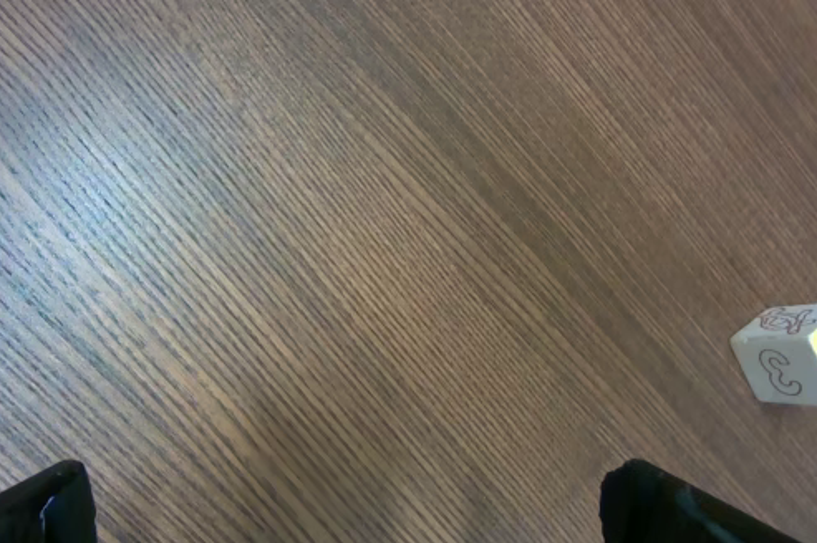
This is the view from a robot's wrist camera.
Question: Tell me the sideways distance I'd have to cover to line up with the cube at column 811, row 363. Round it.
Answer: Right by 17 cm

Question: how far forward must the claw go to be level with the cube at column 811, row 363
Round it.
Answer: About 9 cm

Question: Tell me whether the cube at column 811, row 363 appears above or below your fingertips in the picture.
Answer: Above

